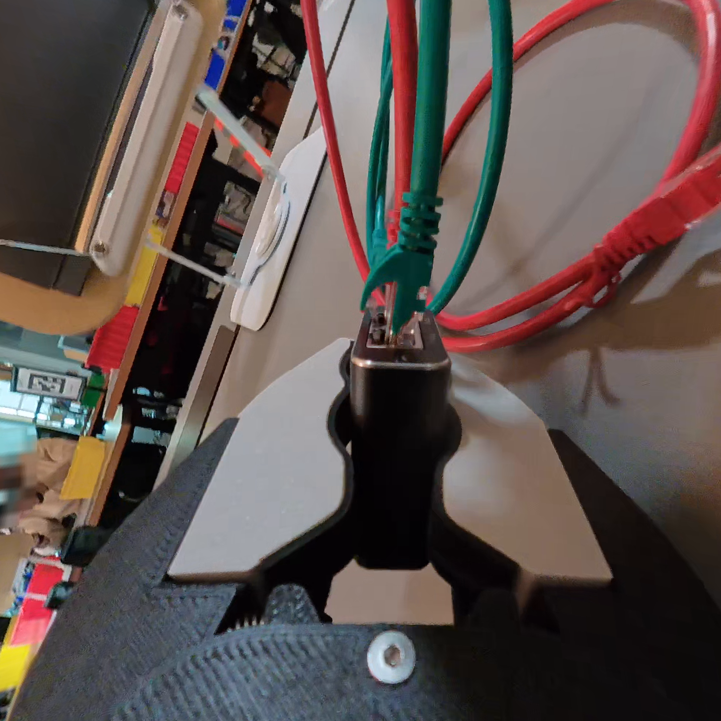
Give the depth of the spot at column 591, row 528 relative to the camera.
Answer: 6.4 cm
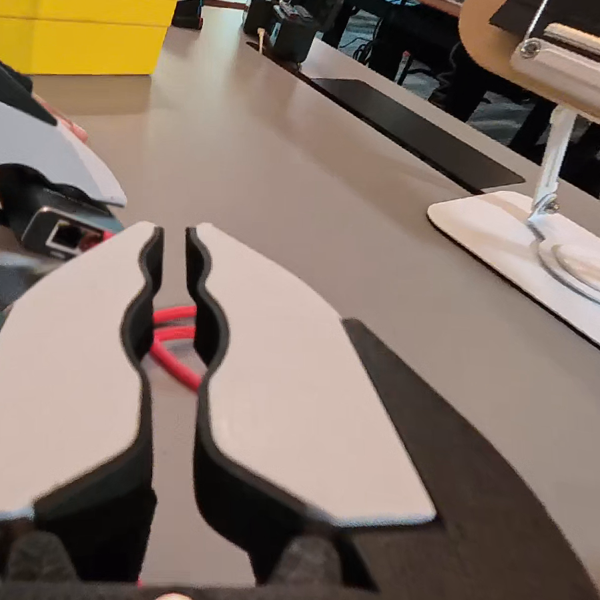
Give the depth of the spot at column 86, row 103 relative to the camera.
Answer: 42.2 cm
